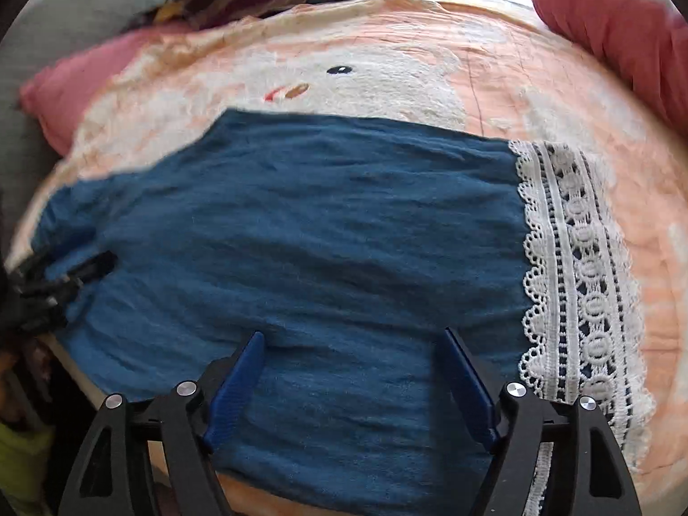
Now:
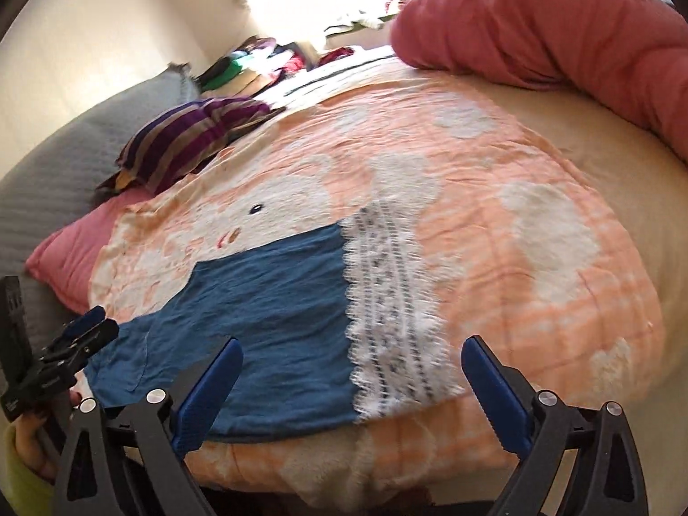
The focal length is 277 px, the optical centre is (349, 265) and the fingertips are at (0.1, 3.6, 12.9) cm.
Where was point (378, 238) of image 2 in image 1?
[576, 207]
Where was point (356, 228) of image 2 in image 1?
[535, 167]
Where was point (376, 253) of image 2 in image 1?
[580, 235]
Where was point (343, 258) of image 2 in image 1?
[521, 209]
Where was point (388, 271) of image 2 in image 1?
[602, 279]
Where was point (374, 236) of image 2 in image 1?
[566, 199]
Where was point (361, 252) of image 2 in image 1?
[549, 216]
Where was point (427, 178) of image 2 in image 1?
[596, 151]
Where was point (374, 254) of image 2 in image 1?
[577, 235]
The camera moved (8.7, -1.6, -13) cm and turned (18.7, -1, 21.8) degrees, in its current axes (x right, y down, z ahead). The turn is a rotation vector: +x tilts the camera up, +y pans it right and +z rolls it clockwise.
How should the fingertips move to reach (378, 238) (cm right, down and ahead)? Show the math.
Same point in image 1: (576, 207)
Lens distortion: too large to triangulate
Estimated depth: about 25.9 cm
Right of the camera = (x - centre x) * depth / focal length = (378 - 349) * 25.9 / 277 = 2.7 cm
Down from the camera = (y - centre y) * depth / focal length = (238 - 265) * 25.9 / 277 = -2.5 cm
From the fingertips = (right, down, depth) - fingertips = (2.7, -2.5, 25.9) - (0.1, 3.6, 12.9) = (2.6, -6.1, 13.0) cm
Between the fingers? no
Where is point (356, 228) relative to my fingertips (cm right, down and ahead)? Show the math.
Same point in image 1: (535, 167)
Lens distortion: too large to triangulate
Estimated depth: about 28.2 cm
Right of the camera = (x - centre x) * depth / focal length = (356 - 349) * 28.2 / 277 = 0.7 cm
Down from the camera = (y - centre y) * depth / focal length = (228 - 265) * 28.2 / 277 = -3.8 cm
From the fingertips = (right, down, depth) - fingertips = (0.7, -3.8, 28.2) - (0.1, 3.6, 12.9) = (0.6, -7.4, 15.3) cm
Between the fingers? no
